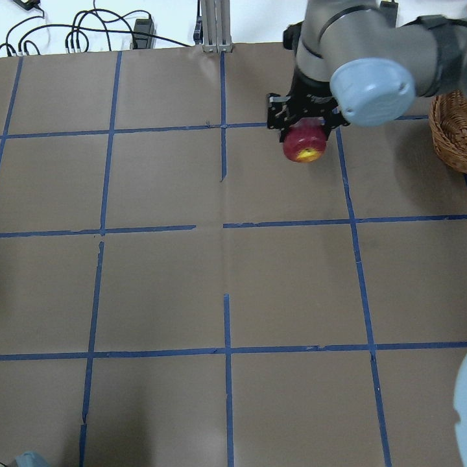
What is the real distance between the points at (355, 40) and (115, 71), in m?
0.727
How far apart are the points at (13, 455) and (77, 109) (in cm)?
70.7
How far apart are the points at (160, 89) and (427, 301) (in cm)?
71.2
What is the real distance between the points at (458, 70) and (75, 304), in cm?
69.5
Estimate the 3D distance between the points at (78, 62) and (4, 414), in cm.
78.5
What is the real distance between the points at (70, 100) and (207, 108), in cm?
31.7
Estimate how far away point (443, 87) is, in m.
0.482
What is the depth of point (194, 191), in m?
0.917
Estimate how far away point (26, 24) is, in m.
1.253
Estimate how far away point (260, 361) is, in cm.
77.4
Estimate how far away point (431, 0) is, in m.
1.213
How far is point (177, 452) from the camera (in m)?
0.722
